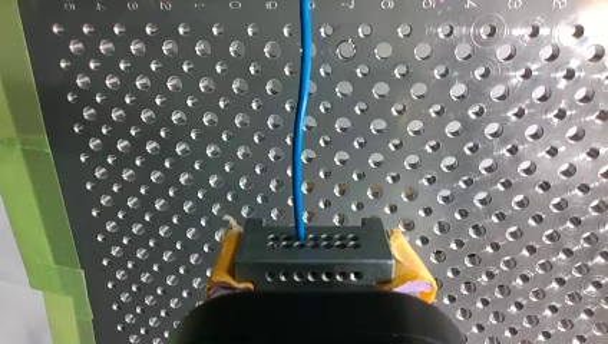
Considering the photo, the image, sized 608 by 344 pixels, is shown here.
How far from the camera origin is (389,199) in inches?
10.10

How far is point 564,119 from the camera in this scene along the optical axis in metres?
0.222

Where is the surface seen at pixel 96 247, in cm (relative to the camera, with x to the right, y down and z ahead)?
(-15.1, 4.6, 31.3)

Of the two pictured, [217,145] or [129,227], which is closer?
[217,145]

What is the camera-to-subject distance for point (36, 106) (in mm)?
277

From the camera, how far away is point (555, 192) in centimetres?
23.7

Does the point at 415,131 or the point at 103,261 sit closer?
the point at 415,131

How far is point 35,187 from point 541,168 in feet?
1.059

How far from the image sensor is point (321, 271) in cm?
10.8

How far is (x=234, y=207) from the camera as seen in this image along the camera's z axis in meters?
0.278

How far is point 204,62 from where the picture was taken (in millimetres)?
246

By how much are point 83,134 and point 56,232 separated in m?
0.086

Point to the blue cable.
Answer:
(300, 131)

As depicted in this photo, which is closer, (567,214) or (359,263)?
(359,263)

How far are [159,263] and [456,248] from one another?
0.201 metres

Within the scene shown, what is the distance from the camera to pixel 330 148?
0.251m

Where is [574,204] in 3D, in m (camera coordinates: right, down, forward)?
(0.147, 0.011, 0.238)

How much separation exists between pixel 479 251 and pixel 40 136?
28.8 cm
